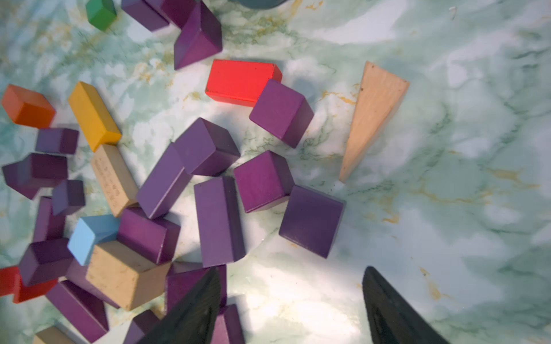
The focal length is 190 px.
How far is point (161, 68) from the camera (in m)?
0.204
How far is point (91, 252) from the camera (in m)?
0.165
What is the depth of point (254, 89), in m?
0.147
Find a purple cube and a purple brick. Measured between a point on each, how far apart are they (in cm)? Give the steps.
Purple cube: pixel (282, 112), depth ≈ 12.2 cm
Purple brick: pixel (167, 181), depth ≈ 16.5 cm
Difference in the image plane ≈ 10.9 cm
Depth difference = 16.5 − 12.2 = 4.3 cm
Total distance = √(difference in the image plane² + depth difference²) = √(10.9² + 4.3²) = 11.7 cm
